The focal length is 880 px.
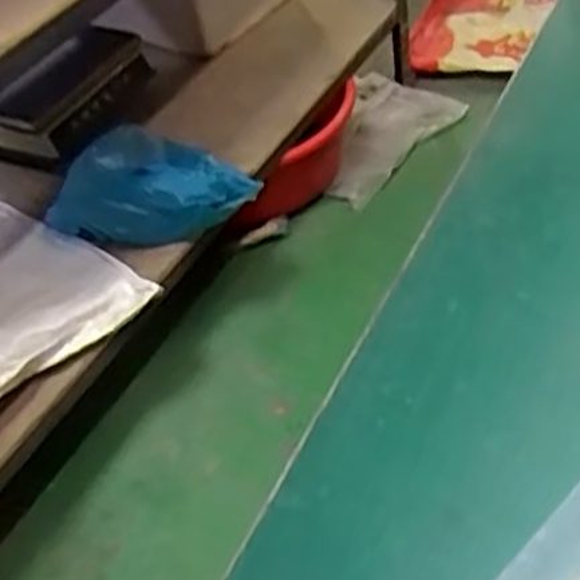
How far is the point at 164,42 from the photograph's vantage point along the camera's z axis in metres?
1.693

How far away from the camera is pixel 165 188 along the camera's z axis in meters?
1.251

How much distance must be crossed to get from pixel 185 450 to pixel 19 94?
0.704m

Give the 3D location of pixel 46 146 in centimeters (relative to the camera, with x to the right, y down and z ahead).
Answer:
(-37.9, -22.1, 144.9)

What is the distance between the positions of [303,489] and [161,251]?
3.161 feet

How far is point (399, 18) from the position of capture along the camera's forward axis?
5.982 ft

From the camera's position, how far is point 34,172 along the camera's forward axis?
4.793 ft

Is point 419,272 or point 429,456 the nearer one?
point 429,456

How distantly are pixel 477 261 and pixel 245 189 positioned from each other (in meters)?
0.856

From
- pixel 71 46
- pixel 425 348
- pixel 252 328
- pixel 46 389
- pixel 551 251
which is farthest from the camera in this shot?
pixel 71 46

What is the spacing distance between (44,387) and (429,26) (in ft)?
4.473

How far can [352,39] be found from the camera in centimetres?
170.1

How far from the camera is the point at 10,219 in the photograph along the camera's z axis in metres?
1.404

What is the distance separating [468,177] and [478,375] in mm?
140

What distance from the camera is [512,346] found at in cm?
37.9

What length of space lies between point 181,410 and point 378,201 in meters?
0.522

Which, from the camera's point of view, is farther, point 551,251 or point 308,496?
point 551,251

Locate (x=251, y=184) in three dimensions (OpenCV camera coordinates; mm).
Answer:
(-53, -148, 1270)

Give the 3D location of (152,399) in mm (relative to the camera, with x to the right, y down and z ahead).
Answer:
(-206, 166, 1330)

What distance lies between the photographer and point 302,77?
1662mm

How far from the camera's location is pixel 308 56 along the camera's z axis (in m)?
1.668

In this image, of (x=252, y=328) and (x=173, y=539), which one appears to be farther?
(x=252, y=328)

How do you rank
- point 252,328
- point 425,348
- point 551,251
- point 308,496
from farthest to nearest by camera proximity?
point 252,328, point 551,251, point 425,348, point 308,496
